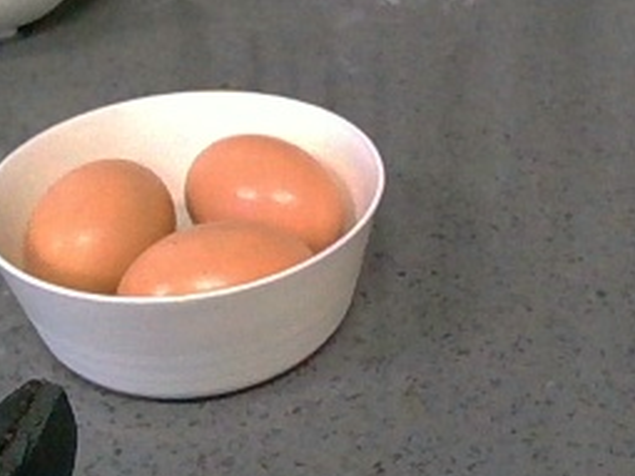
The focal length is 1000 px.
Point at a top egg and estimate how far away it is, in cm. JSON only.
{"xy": [252, 175], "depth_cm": 30.2}
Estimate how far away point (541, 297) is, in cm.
31.5
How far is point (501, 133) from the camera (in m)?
0.413
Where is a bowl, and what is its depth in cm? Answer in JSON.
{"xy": [185, 347], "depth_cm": 25.2}
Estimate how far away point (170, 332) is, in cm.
24.7
